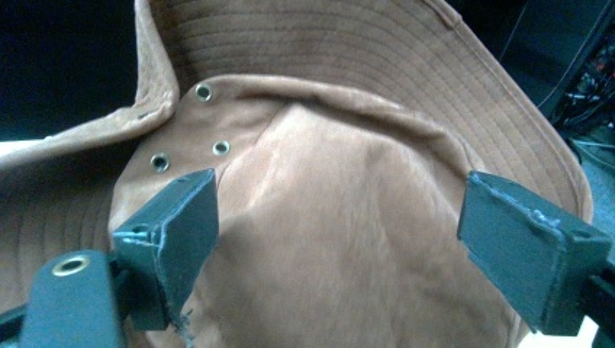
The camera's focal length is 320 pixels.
### Find the real distance, not the image one, between the surface at (604, 96) and the surface at (576, 152).
(a) 0.51 meters (b) 0.27 meters
(b) 0.27 meters

### Range to the surface at (570, 123)?
(a) 1.49 meters (b) 1.04 meters
(a) 1.49 meters

### please estimate depth for the surface at (614, 206)
(a) 1.29 meters (b) 2.19 meters
(a) 1.29 meters

### distance camera the surface at (601, 206)
(a) 3.76 meters (b) 2.64 meters (c) 1.85 meters (d) 1.30 meters
(d) 1.30 meters

### So how far away from us is the surface at (576, 152) in this picture?
(a) 0.73 meters (b) 0.17 meters (c) 0.35 meters (d) 1.53 meters
(d) 1.53 meters

